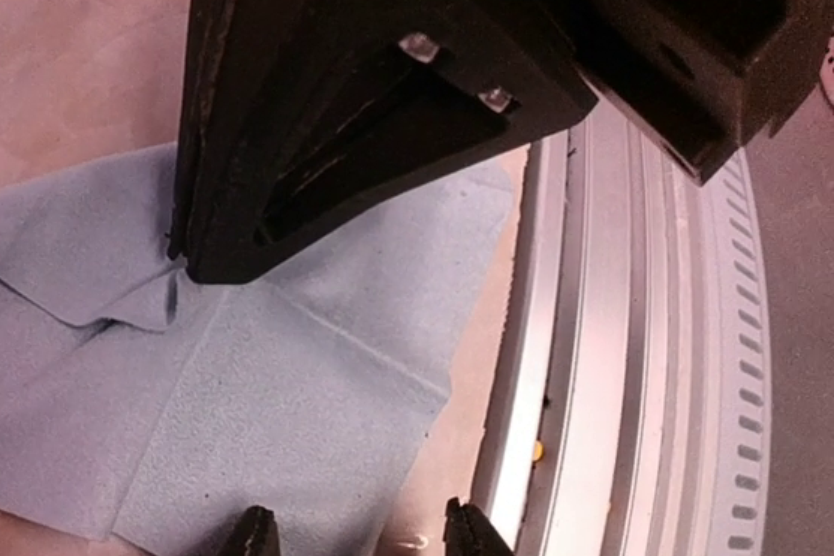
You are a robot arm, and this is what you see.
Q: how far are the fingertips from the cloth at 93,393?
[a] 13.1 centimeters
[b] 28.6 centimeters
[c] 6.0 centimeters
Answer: c
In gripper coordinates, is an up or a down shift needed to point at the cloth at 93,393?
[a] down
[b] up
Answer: b
